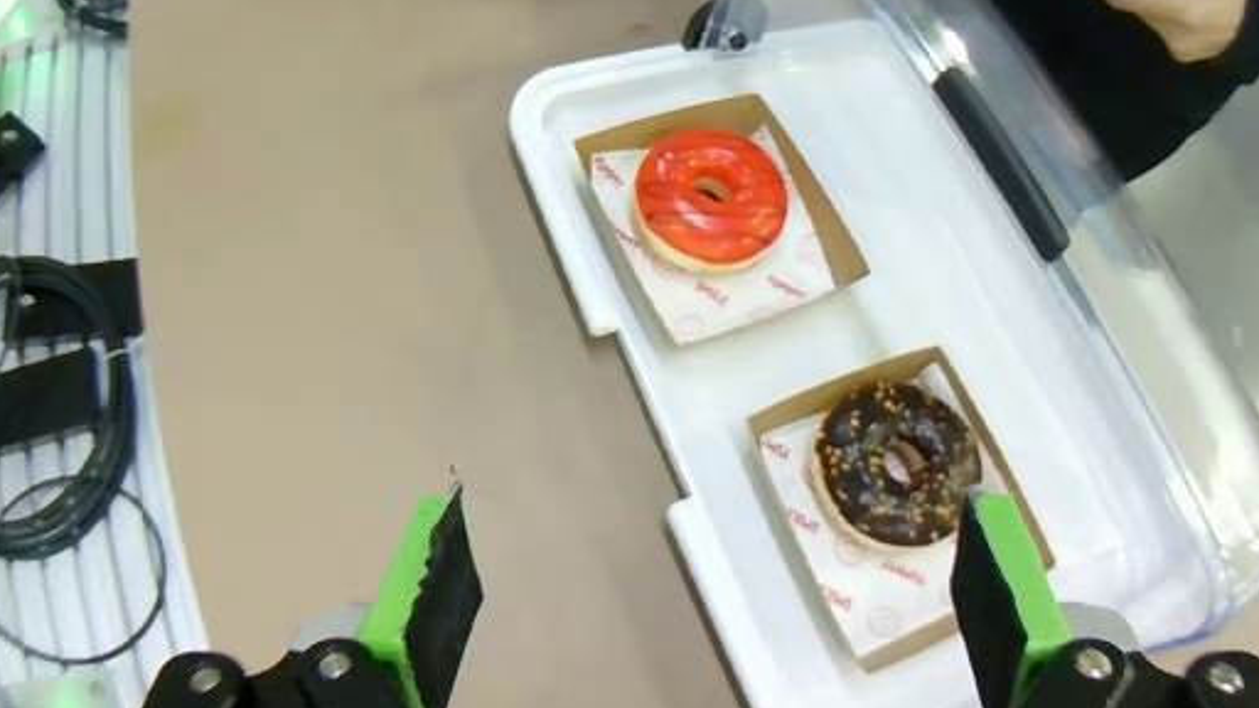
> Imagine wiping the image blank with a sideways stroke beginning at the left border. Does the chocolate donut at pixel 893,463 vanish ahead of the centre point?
no
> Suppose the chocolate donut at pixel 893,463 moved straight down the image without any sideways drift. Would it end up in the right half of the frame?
yes
